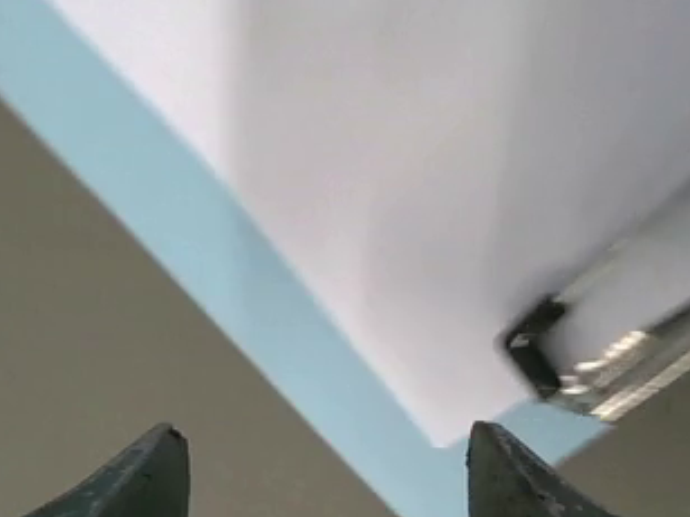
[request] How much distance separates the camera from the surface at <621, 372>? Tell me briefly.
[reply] 17.1 cm from the camera.
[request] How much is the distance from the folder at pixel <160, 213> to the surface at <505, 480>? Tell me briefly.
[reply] Close to 12.6 cm.
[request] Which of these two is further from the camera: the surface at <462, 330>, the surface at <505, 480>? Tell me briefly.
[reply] The more distant is the surface at <462, 330>.
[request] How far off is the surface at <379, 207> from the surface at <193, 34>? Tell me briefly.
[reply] 5.5 cm
